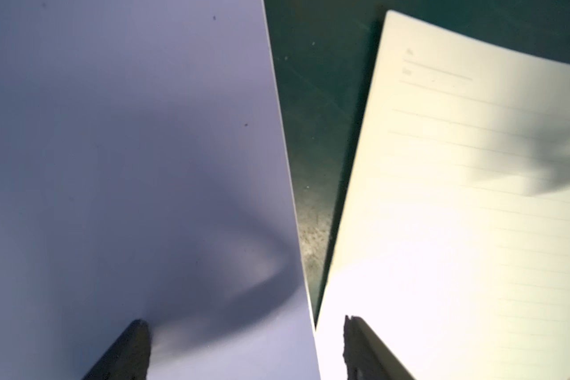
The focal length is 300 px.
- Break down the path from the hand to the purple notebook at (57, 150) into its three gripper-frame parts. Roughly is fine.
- The fingertips need to go 60 mm left, 44 mm up and 22 mm forward.
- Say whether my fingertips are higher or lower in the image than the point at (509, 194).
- The fingertips are lower in the image.
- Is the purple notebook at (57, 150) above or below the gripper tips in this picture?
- The purple notebook at (57, 150) appears above the gripper tips in the picture.
